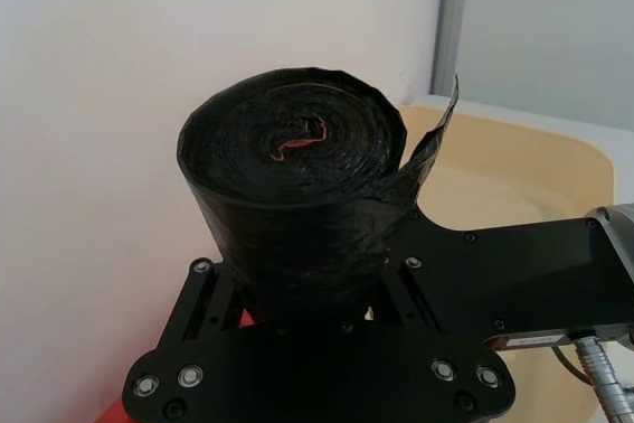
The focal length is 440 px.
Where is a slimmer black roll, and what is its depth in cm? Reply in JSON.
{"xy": [290, 156], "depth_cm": 11.0}
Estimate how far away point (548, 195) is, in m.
0.498
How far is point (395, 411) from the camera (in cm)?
10.7
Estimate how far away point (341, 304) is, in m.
0.132
